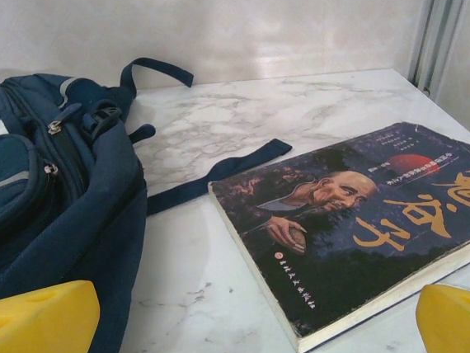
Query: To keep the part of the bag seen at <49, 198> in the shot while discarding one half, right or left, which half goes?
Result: right
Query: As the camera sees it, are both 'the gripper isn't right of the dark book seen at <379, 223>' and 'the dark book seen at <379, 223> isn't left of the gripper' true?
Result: yes
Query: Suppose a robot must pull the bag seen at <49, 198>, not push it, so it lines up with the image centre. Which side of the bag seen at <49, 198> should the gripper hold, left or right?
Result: right
